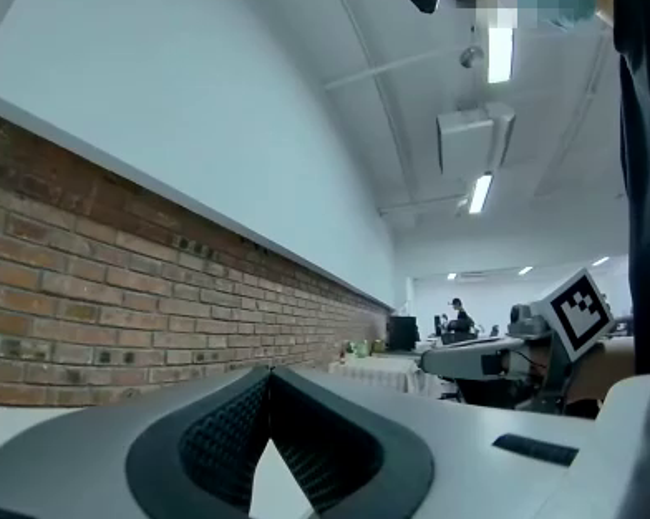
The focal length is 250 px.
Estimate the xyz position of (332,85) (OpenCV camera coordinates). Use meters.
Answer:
(0.126, -1.546, 1.985)

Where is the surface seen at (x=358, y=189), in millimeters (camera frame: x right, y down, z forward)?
(401, -788, 2841)

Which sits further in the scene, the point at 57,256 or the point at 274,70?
the point at 274,70

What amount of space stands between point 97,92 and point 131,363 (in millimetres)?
792

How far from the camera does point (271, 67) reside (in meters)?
1.222

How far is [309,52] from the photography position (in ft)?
5.764

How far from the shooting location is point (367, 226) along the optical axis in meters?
3.001

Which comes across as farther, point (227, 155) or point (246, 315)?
point (246, 315)

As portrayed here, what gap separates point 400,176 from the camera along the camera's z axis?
11.682ft

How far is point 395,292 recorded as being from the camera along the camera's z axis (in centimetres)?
494.4

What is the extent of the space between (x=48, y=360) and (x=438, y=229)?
17.403 ft

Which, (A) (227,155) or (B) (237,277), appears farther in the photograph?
(B) (237,277)

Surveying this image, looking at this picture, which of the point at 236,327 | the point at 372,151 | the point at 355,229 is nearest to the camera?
the point at 236,327

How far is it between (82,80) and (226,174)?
1.851 ft

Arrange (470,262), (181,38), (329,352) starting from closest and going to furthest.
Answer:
1. (181,38)
2. (329,352)
3. (470,262)

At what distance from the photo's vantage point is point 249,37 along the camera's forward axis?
3.391ft

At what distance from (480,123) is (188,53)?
8.293 feet

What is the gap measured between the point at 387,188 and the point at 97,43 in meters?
3.845

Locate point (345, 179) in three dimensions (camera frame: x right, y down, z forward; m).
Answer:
(0.211, -0.751, 2.345)

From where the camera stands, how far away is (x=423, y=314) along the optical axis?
504.0 cm

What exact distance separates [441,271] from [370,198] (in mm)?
2254

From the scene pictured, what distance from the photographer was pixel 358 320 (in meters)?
2.976

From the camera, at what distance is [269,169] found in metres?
1.134
